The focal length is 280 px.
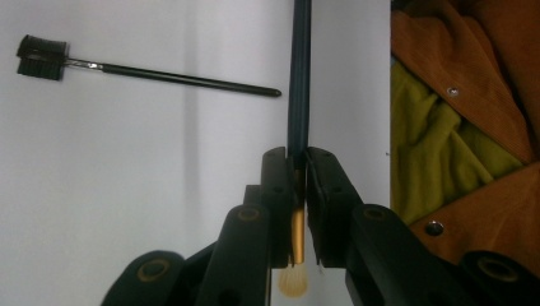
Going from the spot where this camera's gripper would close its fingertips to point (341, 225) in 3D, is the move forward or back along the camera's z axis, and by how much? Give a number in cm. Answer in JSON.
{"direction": "back", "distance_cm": 3.8}

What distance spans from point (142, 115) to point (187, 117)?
28 mm

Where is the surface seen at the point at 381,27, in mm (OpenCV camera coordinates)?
(83, -94, 204)

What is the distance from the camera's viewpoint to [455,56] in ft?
0.851

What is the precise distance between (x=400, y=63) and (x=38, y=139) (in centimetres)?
29.7

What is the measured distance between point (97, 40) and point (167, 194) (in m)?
0.109

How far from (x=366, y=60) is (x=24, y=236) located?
0.805ft

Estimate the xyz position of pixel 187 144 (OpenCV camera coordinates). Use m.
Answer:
(-0.053, -0.006, 0.177)

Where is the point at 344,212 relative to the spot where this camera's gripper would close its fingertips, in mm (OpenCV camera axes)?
(11, 9, -39)

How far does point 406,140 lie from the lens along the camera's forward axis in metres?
0.259

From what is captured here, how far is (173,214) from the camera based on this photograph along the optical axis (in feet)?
0.565

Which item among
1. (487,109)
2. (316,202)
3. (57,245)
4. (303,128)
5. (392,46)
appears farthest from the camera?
(392,46)

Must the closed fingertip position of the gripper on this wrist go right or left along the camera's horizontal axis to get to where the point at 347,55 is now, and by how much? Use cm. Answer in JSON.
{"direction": "right", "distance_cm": 4.6}

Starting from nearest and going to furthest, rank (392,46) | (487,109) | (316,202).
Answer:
(316,202), (487,109), (392,46)

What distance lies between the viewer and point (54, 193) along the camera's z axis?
0.538 ft

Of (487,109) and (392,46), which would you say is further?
(392,46)

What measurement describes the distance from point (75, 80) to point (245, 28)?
4.47 inches

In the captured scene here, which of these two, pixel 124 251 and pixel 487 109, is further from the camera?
pixel 487 109

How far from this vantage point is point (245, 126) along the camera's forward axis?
0.602ft

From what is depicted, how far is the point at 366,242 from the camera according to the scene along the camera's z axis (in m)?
0.063

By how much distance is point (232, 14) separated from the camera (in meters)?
0.189

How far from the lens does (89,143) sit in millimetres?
169

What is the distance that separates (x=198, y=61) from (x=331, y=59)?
0.093 m

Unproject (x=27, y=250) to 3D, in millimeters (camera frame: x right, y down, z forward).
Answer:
(-141, 56, 159)

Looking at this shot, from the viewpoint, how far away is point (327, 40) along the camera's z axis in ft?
0.648

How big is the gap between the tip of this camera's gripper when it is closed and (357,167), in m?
0.093

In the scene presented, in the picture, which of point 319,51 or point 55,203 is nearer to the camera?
point 55,203
